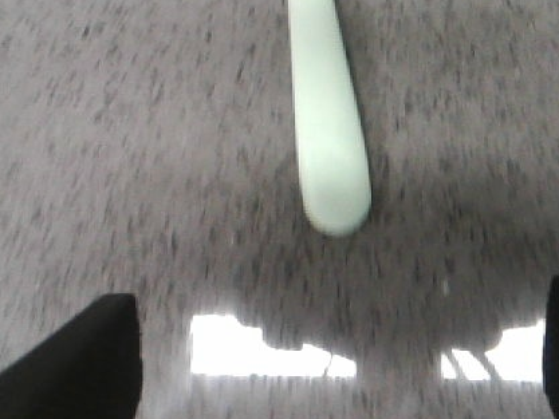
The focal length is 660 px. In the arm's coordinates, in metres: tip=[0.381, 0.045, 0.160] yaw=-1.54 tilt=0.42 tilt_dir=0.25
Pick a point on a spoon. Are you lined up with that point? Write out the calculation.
Spoon: pixel (329, 133)
Spot straight below the gripper: (362, 263)
Gap right in the picture ≈ -0.011 m
Gap up in the picture ≈ 0.041 m
Picture right, in the arm's axes = (cos(yaw), sin(yaw)) = (cos(-1.54), sin(-1.54)) = (0.031, -1.000)
Picture up, in the arm's axes = (-sin(yaw), cos(yaw)) = (1.000, 0.031)
Move = gap right × picture right + gap up × picture up = -0.011 × (0.031, -1.000) + 0.041 × (1.000, 0.031) = (0.041, 0.012) m
Target = tip + move = (0.381, 0.045) + (0.041, 0.012) = (0.422, 0.057) m
Distance to move = √(0.041² + 0.012²) = 0.043 m
Lined up (within 0.02 m)? 0.043 ≥ 0.02, so no
